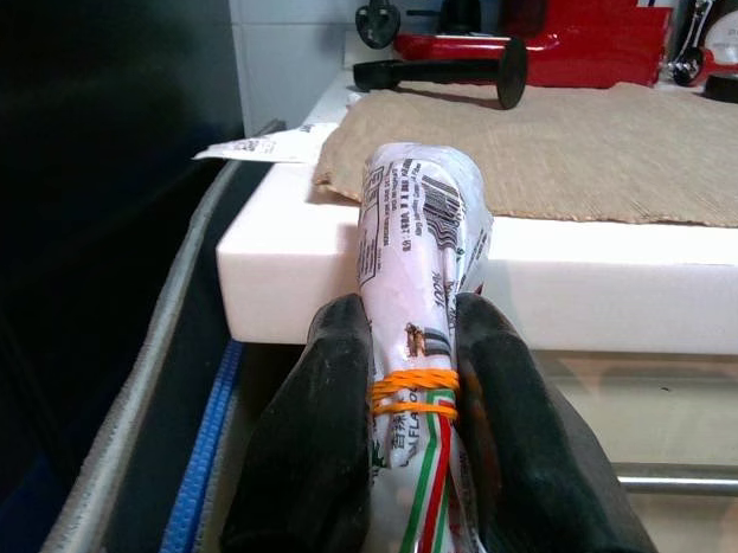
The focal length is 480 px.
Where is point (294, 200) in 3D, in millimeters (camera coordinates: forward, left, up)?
(186, 29, 29)

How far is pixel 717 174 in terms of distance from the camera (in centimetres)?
23.4

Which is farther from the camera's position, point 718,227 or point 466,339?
point 718,227

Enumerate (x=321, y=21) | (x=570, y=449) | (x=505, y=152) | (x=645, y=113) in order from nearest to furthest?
1. (x=570, y=449)
2. (x=505, y=152)
3. (x=645, y=113)
4. (x=321, y=21)

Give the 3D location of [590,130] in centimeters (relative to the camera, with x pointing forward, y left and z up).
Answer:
(30.5, -14.1, 9.3)

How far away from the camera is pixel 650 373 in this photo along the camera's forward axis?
0.176m

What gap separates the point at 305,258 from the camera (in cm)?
15.1

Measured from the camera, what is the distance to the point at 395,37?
1.687 feet

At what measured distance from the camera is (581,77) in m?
0.459

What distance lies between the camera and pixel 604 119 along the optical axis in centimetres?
33.5

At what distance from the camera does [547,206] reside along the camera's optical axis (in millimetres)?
186

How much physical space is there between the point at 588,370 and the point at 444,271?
0.110 m

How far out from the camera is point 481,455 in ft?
0.213

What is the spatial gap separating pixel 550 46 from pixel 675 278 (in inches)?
14.55

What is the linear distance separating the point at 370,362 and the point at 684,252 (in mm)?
135

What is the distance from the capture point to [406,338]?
0.264ft

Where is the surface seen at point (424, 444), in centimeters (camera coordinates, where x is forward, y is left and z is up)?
(6.9, -0.8, -2.4)

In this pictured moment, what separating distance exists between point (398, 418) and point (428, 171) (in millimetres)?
59

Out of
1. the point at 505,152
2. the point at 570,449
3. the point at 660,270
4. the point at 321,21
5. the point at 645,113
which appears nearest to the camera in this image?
the point at 570,449

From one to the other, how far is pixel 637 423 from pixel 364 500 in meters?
0.175

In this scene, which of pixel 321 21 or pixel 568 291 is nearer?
pixel 568 291

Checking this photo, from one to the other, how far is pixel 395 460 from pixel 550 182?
0.172m

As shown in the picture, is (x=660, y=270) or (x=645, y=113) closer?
(x=660, y=270)
